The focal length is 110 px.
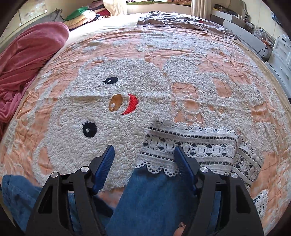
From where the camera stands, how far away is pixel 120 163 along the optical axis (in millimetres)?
130

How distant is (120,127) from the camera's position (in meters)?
0.16

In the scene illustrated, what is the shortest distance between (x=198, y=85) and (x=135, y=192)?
0.20 m

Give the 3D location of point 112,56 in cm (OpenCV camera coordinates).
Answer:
(-9.1, -18.3, 27.8)

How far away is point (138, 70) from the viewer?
0.732 feet

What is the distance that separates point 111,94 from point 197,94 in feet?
0.51

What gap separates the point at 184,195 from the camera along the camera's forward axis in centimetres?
9.3

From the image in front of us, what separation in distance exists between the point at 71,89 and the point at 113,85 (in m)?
0.12

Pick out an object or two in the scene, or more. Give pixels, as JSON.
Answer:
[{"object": "pink blanket", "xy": [25, 60]}]

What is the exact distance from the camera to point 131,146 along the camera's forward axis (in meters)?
0.14

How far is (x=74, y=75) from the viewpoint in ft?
0.83

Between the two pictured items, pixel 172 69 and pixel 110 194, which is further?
pixel 172 69

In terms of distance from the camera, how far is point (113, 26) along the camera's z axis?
559mm

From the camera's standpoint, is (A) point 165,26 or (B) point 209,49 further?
(A) point 165,26

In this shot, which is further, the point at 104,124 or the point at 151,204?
the point at 104,124

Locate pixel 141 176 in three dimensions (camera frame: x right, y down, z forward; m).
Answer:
(-0.003, 0.061, 0.109)

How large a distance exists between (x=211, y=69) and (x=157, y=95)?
0.551 ft
